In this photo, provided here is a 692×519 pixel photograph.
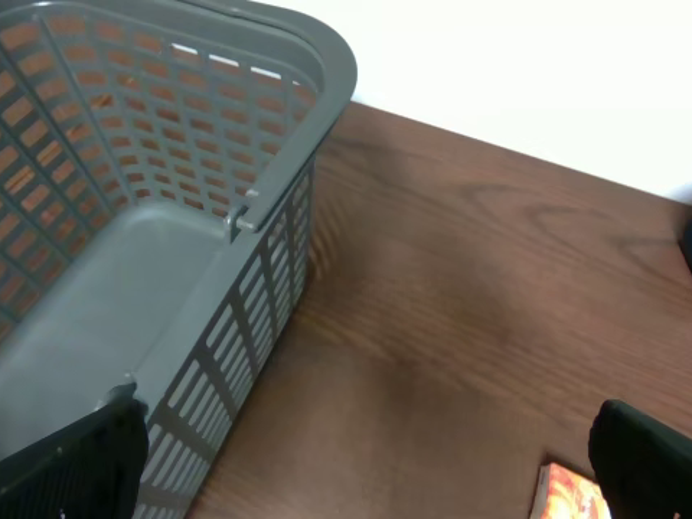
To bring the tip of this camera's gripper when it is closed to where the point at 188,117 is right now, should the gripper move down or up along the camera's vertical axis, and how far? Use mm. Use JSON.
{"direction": "up", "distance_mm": 156}

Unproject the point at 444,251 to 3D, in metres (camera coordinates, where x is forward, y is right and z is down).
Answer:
(0.551, 0.117, -0.009)

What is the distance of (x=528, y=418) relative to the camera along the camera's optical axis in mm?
448

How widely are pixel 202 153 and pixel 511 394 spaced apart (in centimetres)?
38.1

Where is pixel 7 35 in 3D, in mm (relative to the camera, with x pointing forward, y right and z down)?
(360, -254, -169)

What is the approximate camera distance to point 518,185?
1.995 feet

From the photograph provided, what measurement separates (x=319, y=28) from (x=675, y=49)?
0.400m

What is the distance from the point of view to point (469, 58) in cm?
57.2

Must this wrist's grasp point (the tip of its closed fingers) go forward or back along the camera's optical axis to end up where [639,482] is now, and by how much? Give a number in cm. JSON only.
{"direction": "back", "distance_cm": 1.7}

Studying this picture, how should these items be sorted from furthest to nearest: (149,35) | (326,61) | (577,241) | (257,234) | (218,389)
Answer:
(577,241) → (149,35) → (218,389) → (326,61) → (257,234)

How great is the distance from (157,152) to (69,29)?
12.4 centimetres

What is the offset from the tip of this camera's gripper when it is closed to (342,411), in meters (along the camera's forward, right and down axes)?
(0.357, -0.006, 0.113)

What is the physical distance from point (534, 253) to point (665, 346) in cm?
17.0

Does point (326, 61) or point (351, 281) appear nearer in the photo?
point (326, 61)

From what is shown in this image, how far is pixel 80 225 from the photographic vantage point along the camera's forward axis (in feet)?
1.587

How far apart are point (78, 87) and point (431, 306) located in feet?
1.300

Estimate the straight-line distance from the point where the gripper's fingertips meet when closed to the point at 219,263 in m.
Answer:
0.148

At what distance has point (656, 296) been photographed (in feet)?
1.704

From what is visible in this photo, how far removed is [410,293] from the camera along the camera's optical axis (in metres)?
0.522

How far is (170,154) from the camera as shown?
1.524 ft

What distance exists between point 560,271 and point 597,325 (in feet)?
0.239

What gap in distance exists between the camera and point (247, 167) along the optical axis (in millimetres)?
433

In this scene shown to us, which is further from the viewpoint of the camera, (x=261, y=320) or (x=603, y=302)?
(x=603, y=302)

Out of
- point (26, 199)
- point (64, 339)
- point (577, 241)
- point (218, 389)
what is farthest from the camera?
point (577, 241)

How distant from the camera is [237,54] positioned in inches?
13.19

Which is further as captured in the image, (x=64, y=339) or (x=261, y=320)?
(x=64, y=339)

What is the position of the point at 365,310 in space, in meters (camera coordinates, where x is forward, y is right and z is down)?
(0.510, 0.022, 0.056)
